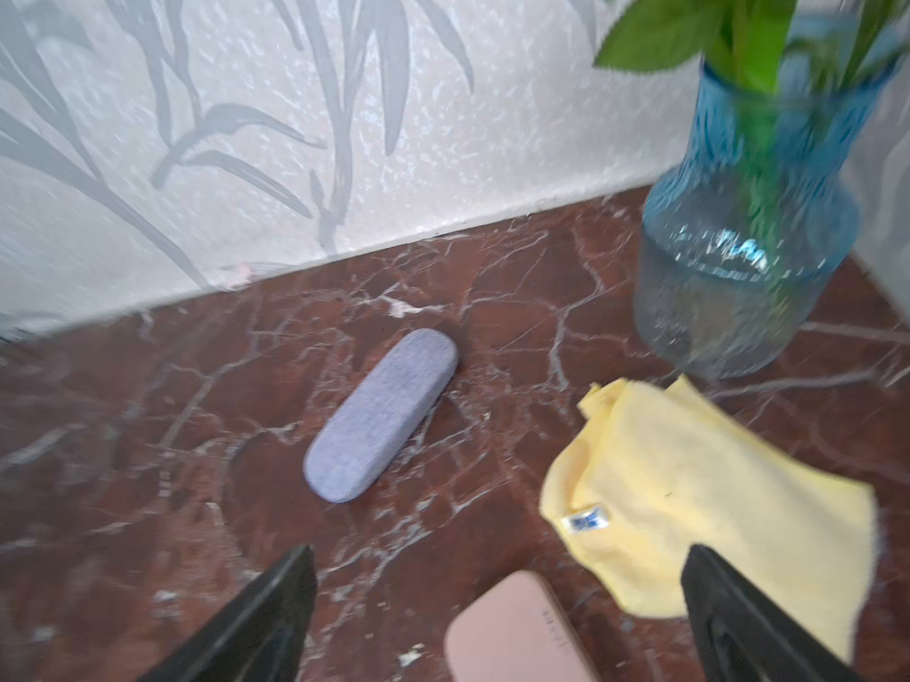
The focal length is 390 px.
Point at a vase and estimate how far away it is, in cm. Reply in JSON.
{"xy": [751, 217], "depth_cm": 21.7}
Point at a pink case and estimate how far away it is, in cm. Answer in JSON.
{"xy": [511, 640], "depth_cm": 22.6}
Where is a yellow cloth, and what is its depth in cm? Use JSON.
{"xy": [683, 476], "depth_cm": 25.3}
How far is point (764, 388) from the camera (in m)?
0.297
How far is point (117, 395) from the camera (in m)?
0.463
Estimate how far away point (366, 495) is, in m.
0.326
